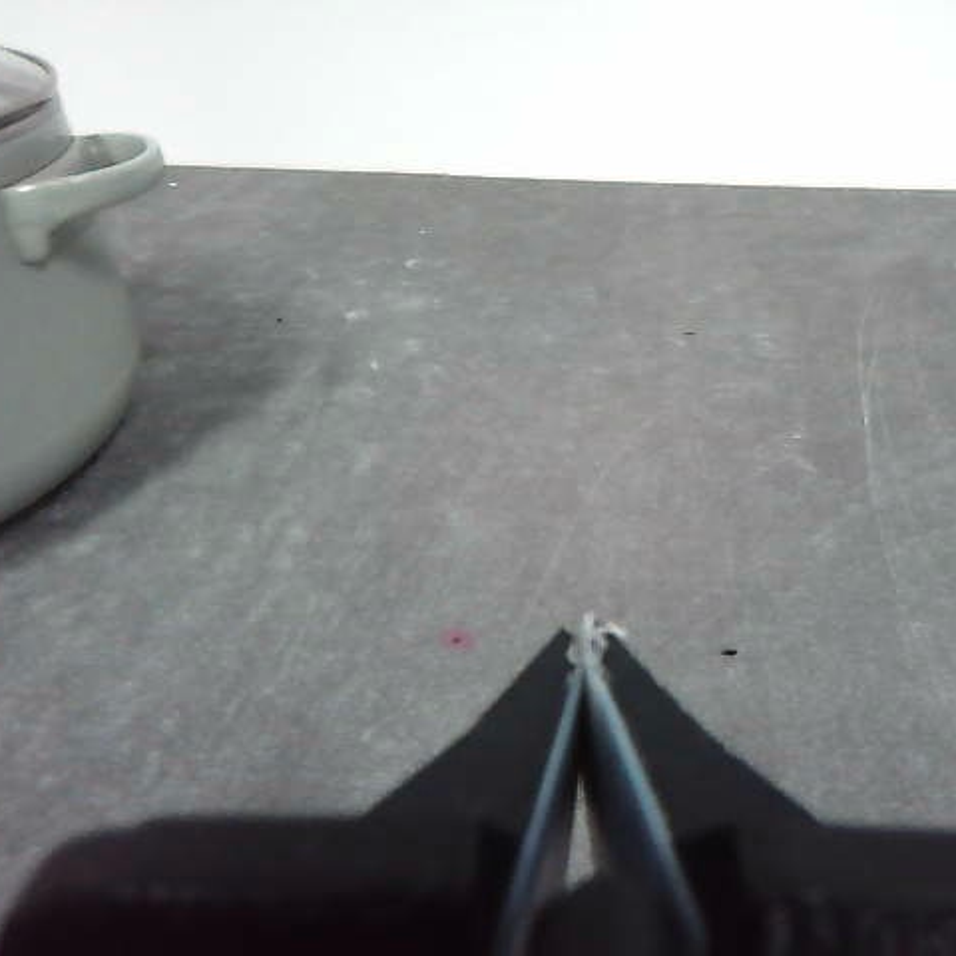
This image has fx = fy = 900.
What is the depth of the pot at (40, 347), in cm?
32.2
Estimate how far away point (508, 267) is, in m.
0.570
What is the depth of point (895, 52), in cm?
66.7
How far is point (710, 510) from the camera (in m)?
0.361
